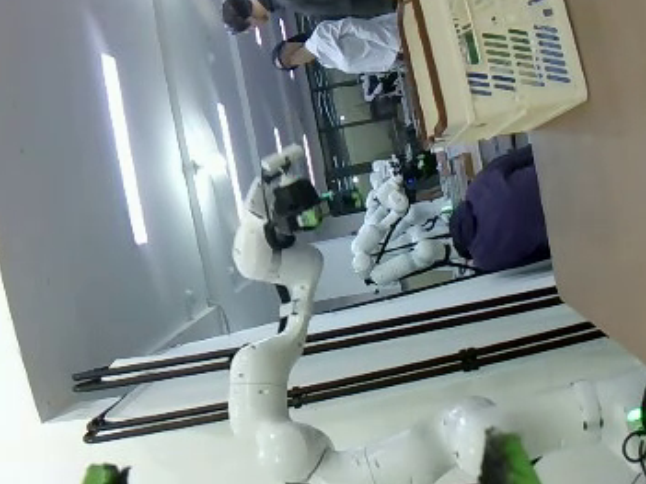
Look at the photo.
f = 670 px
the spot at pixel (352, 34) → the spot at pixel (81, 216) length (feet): 5.2
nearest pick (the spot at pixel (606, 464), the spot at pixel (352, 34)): spot at pixel (606, 464)
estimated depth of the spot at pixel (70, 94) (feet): 10.0
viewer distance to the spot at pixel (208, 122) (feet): 15.8
